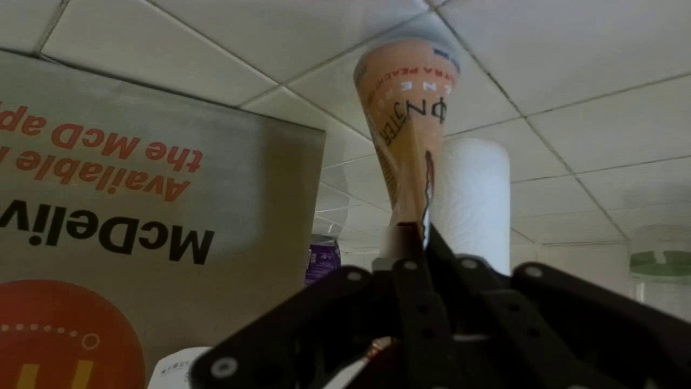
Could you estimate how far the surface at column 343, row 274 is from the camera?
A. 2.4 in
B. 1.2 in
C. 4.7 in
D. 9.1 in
C
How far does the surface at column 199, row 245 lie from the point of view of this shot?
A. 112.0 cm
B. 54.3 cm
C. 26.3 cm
C
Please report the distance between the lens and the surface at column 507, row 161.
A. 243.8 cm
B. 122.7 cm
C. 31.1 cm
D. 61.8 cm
C
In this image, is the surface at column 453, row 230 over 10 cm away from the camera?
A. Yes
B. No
A
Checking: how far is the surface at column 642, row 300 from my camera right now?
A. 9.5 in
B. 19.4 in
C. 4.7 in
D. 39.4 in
B
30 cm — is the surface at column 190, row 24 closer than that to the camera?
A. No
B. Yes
B
